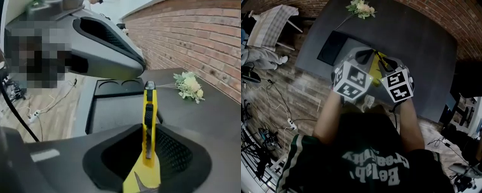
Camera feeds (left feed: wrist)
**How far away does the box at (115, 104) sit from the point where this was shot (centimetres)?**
33.8 centimetres

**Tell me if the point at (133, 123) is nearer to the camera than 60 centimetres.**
Yep

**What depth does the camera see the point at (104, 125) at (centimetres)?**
27.8 centimetres

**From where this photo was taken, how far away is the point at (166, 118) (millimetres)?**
339 millimetres

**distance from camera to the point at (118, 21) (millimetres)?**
3168 millimetres

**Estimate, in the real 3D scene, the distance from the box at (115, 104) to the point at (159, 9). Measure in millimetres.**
1282 millimetres

